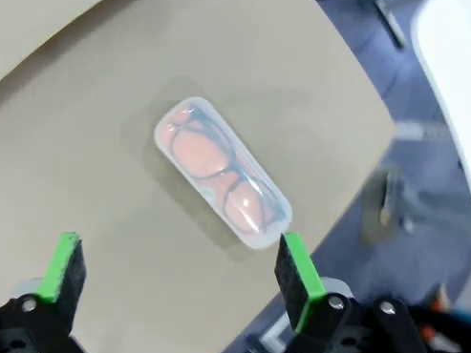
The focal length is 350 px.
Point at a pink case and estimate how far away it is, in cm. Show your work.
Location: (224, 173)
Edge pixels: (200, 195), (249, 152)
Size in pixels = sqrt((249 - 200)^2 + (195 - 152)^2) = 65 px
Actual size: about 6.4 cm
Distance = focal length * actual size / size in pixels = 350 * 6.4 / 65 = 34.5 cm
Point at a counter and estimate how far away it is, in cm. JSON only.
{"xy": [42, 155], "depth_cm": 27.7}
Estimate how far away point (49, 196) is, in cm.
28.0
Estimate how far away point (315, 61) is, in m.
0.375
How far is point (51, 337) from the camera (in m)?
0.072
